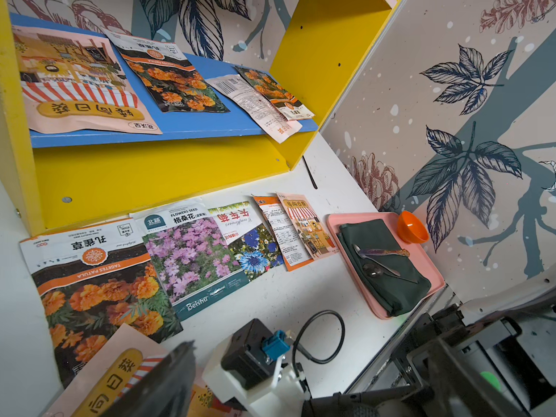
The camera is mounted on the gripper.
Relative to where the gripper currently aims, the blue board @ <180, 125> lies 17.6 cm left and 3.7 cm up.
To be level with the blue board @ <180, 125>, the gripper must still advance 27.8 cm.
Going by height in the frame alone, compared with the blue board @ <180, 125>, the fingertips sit lower.
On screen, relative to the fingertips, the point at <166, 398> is lower.
